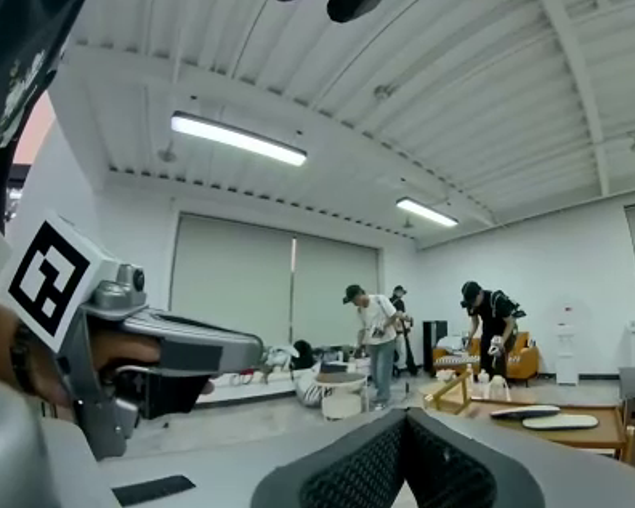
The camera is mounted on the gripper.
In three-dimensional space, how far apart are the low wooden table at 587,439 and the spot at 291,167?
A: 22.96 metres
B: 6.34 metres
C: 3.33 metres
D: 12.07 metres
C
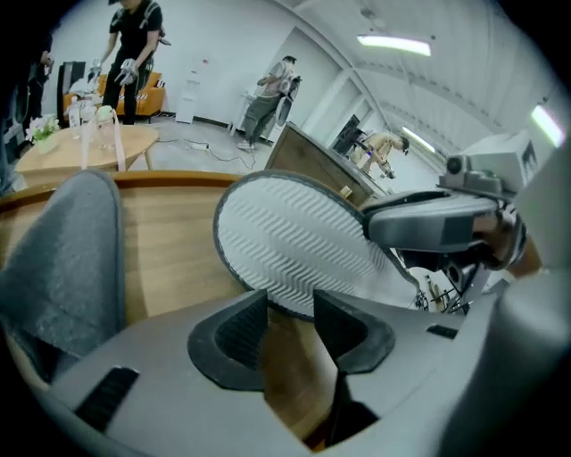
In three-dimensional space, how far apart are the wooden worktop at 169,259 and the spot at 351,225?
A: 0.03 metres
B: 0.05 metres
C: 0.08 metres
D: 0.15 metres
D
